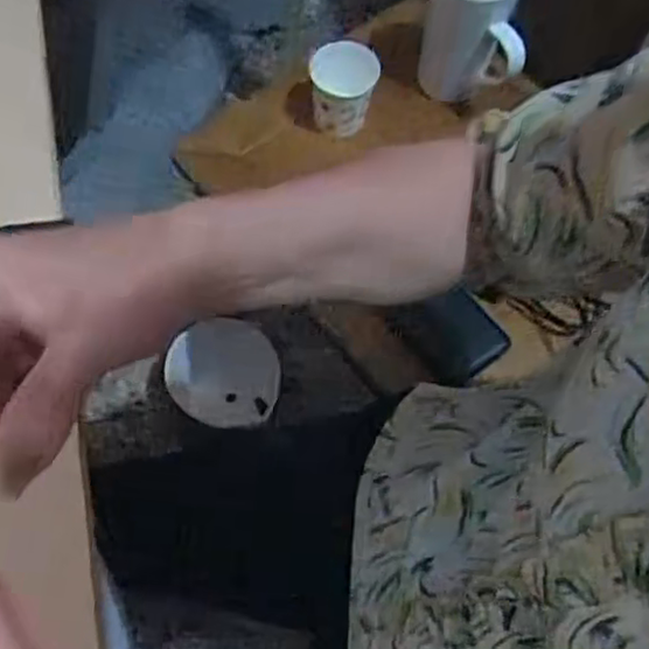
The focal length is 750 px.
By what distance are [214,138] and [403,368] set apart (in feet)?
1.10

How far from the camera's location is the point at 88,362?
24.3 cm

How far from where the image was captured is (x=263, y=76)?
1603mm

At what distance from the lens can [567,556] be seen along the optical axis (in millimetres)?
317

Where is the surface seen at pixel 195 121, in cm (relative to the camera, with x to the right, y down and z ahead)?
(-26.6, -39.2, 149.4)

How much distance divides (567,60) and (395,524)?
60.1cm

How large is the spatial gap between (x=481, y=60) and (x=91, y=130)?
0.76 metres

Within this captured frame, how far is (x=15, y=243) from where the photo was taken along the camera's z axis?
259mm

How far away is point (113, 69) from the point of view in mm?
1300

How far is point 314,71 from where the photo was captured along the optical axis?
790mm

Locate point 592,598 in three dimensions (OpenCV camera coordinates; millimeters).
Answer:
(105, 111, 304)

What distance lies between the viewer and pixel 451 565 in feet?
1.35

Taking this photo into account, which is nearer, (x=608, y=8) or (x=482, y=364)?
(x=482, y=364)

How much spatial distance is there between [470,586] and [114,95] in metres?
1.16

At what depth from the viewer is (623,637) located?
288 mm

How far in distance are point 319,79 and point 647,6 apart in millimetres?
333

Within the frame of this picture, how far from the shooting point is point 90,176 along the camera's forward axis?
136.7cm

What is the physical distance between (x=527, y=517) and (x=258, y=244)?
0.634ft

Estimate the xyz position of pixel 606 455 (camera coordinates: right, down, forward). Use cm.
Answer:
(11.1, 5.5, 31.1)
